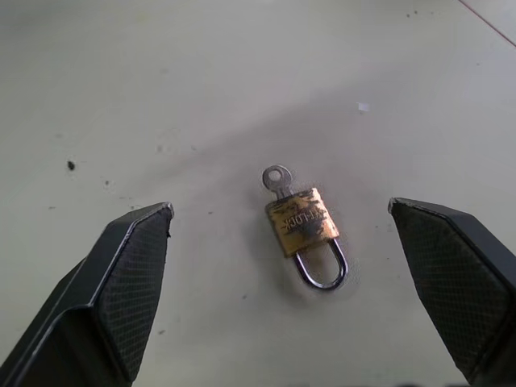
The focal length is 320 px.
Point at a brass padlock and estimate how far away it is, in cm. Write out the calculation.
Position in the image: (301, 222)
Edges: (277, 165), (332, 290)
Apparent size = sqrt((332 - 277)**2 + (290 - 165)**2) = 137 px
Real size ~ 5.2 cm
Distance from the camera = focal length * real size / apparent size = 320 * 5.2 / 137 = 12.1 cm
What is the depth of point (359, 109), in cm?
13.8
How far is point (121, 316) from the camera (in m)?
0.065
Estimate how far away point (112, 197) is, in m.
0.134
